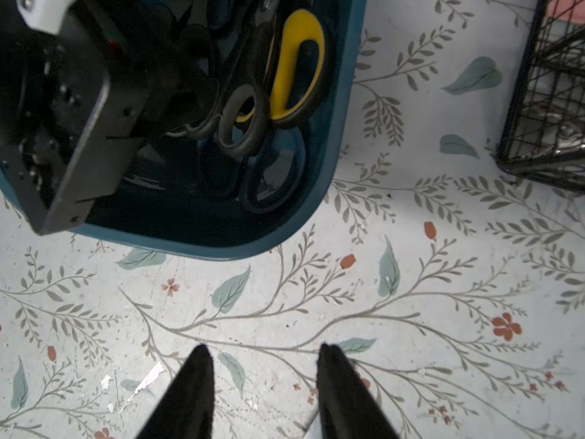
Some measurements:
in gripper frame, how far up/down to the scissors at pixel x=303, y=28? up by 8.3 centimeters
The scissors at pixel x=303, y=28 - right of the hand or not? yes
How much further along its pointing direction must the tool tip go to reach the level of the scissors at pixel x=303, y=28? 10.7 centimeters
